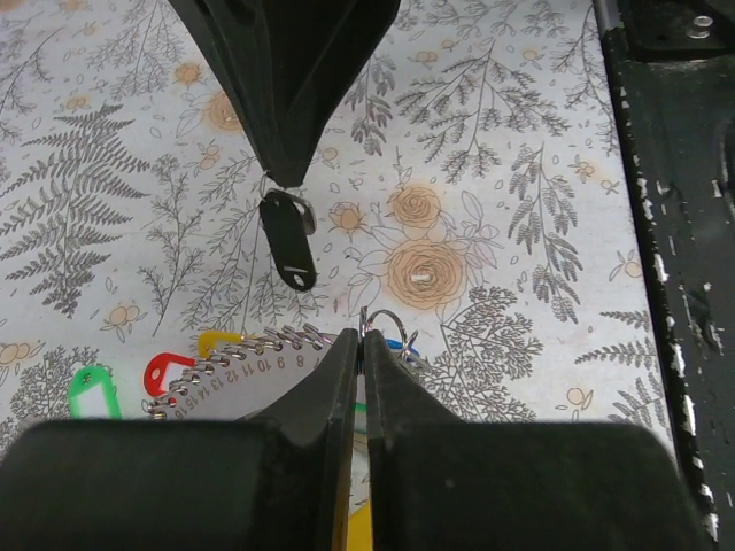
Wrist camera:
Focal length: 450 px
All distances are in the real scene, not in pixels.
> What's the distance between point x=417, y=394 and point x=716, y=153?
25.2 cm
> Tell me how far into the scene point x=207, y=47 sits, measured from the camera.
13.4 cm
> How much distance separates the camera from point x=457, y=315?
21.9 cm
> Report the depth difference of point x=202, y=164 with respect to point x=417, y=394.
18.3 cm
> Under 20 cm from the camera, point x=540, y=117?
no
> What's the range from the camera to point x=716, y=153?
24.1 cm
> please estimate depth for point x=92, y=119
30.0 cm
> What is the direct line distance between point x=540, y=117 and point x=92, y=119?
29.3 cm
